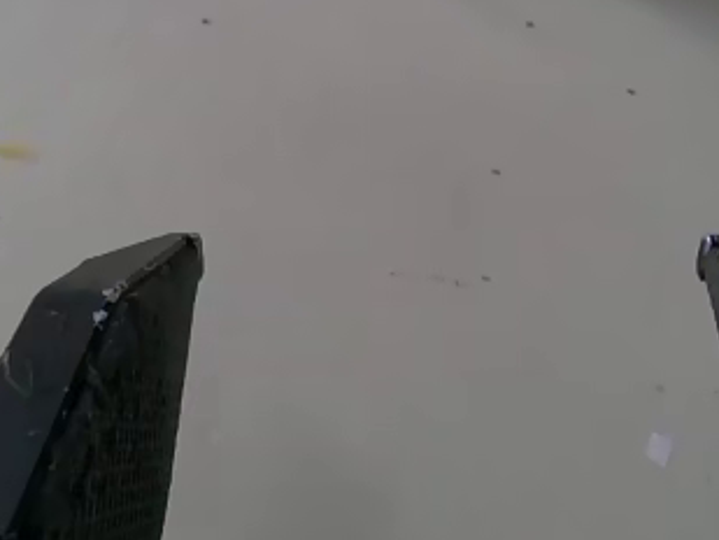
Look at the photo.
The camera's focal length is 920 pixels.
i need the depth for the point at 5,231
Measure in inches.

Its depth is about 6.0 in.

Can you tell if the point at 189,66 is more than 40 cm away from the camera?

No

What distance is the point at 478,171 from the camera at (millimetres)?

172 mm from the camera.

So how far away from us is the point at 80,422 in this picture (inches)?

The point at 80,422 sits about 2.7 in away.

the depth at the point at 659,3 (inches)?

About 7.8 in from the camera.

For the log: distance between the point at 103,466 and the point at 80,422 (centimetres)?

Roughly 0.6 cm in a straight line.

